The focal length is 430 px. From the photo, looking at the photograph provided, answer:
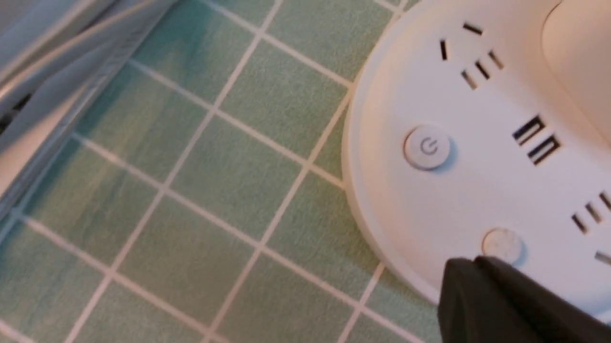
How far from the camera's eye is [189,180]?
177mm

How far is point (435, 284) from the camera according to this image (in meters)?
0.144

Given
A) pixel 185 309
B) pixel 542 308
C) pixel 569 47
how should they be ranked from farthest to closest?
pixel 185 309 > pixel 569 47 > pixel 542 308

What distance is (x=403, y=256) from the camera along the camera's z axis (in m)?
0.145

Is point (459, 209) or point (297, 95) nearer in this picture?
point (459, 209)

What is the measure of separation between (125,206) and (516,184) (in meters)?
0.147

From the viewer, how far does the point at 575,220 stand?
14.3 centimetres

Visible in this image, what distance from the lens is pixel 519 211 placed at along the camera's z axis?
143mm

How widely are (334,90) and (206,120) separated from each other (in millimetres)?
55

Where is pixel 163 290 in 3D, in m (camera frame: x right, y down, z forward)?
(-0.060, 0.044, 0.172)

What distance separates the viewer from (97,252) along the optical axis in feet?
0.573

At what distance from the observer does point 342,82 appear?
0.180 meters

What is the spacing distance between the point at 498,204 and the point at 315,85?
0.085m

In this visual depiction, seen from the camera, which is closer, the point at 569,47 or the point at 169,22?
the point at 569,47

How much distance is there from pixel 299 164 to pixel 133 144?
0.069 metres

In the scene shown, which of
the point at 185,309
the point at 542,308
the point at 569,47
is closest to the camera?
the point at 542,308

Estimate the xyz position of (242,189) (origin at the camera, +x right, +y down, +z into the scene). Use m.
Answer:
(-0.029, 0.004, 0.176)

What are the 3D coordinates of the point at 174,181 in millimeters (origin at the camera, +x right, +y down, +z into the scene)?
(-57, 1, 177)

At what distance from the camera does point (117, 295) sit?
0.566 feet

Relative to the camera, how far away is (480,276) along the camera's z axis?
0.093 meters

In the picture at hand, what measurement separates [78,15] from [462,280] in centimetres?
16.9

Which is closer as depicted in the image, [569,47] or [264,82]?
[569,47]

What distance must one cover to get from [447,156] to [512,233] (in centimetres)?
3.3
